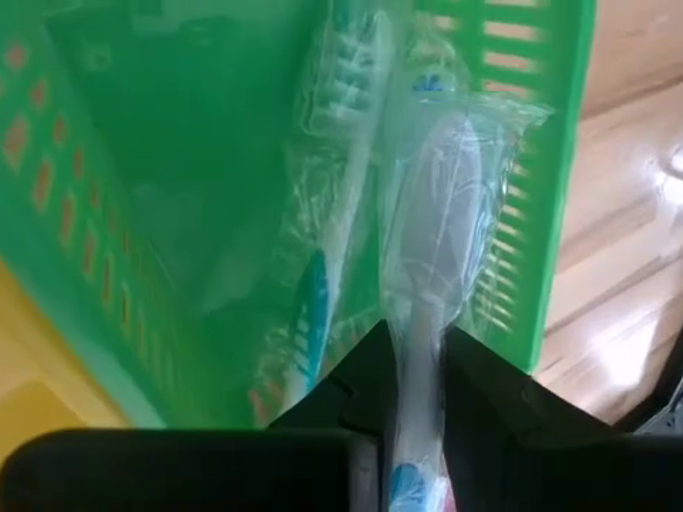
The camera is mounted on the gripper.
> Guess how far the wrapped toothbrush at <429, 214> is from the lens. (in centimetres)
Roughly 10.0 cm from the viewpoint.
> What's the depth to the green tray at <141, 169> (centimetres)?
It's 11.9 cm away.
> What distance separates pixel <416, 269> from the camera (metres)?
I'd say 0.099 m.
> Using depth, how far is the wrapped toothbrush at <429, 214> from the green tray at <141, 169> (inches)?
My estimate is 2.8 in.
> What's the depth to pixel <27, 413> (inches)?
About 5.2 in.
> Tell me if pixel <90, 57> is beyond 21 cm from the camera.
no
